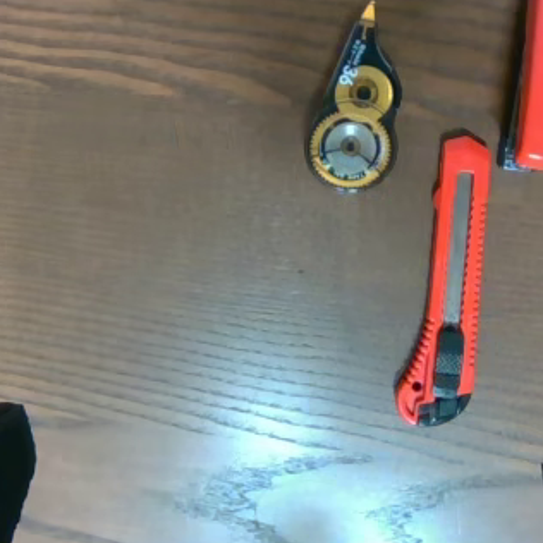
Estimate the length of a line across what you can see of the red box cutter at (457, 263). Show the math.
Physical size ≈ 14.6 cm
Opposite edges: (427, 424), (481, 143)
Size in the image = sqrt((481 - 427)^2 + (424 - 143)^2) = 286 px
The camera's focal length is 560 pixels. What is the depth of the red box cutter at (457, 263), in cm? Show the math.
Depth = focal length * physical size / size in the image = 560 * 14.6 / 286 = 28.6 cm
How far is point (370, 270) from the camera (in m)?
0.296
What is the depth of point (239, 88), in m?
0.300
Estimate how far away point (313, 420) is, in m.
0.299
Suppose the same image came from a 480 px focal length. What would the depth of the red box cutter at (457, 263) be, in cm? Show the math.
Depth = focal length * physical size / size in the image = 480 * 14.6 / 286 = 24.5 cm
